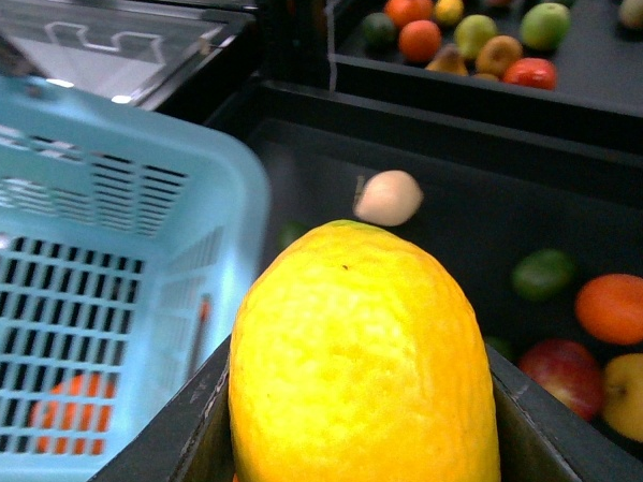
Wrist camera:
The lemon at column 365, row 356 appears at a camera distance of 0.065 m.
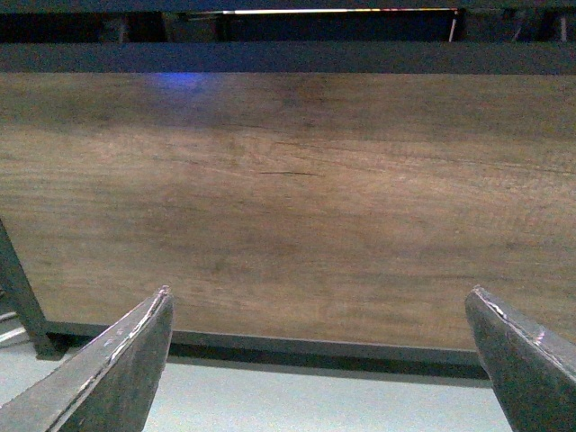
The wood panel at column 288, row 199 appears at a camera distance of 0.472 m.
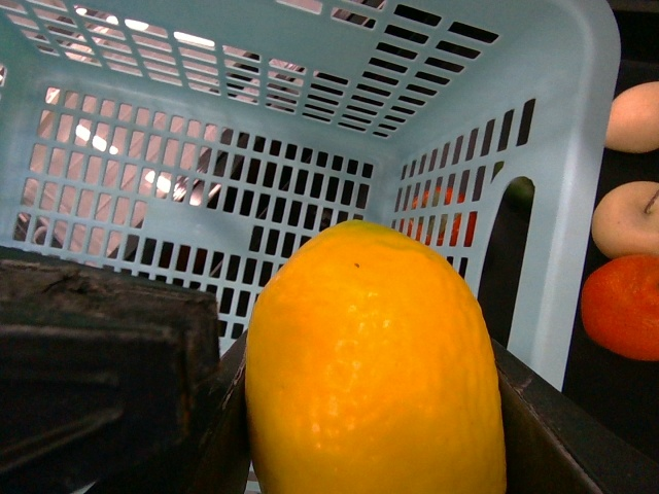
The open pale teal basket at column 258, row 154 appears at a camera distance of 0.335 m.
